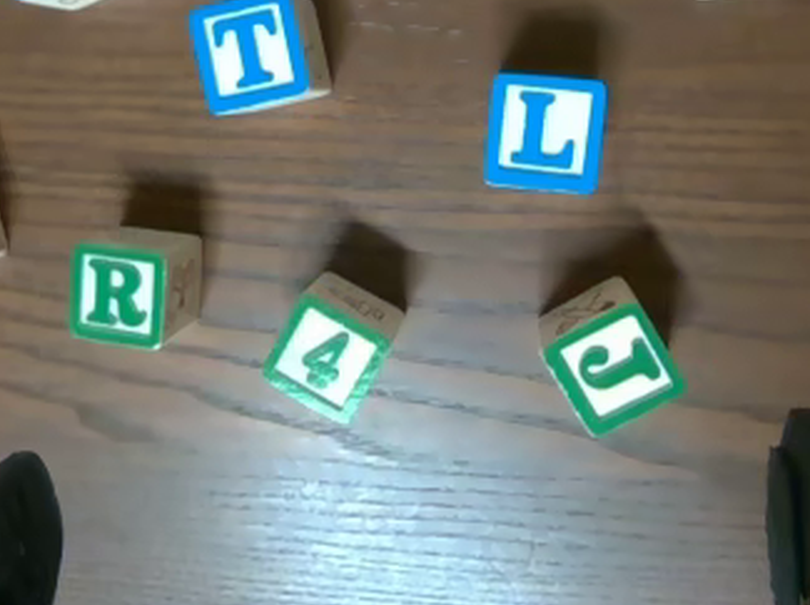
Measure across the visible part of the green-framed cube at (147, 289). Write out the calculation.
Physical size ≈ 3.8 cm
Opposite edges: (72, 285), (199, 292)
Apparent size = √((199 - 72)² + (292 - 285)²) = 127 px
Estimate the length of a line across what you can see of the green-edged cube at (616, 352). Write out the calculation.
Physical size ≈ 3.0 cm
Opposite edges: (558, 384), (654, 332)
Apparent size = √((654 - 558)² + (384 - 332)²) = 109 px
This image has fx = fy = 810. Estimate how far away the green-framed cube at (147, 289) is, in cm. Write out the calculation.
Depth = focal length × physical size / apparent size = 810 × 3.8 / 127 = 24.2 cm
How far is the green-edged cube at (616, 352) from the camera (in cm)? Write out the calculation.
Depth = focal length × physical size / apparent size = 810 × 3.0 / 109 = 22.3 cm
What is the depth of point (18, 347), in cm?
28.2
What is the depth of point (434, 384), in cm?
26.1
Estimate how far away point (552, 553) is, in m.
0.26
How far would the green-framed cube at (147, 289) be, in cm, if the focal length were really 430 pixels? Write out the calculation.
Depth = focal length × physical size / apparent size = 430 × 3.8 / 127 = 12.9 cm
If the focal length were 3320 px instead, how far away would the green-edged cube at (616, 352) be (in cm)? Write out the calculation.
Depth = focal length × physical size / apparent size = 3320 × 3.0 / 109 = 91.4 cm
